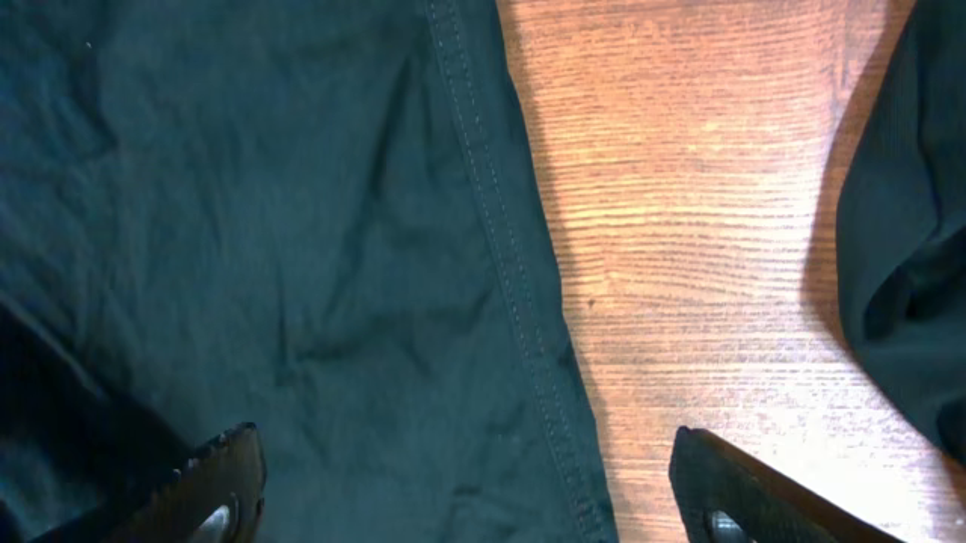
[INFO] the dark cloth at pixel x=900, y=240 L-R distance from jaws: Right 13.6 cm
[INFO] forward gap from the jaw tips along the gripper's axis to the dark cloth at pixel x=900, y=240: 7.6 cm
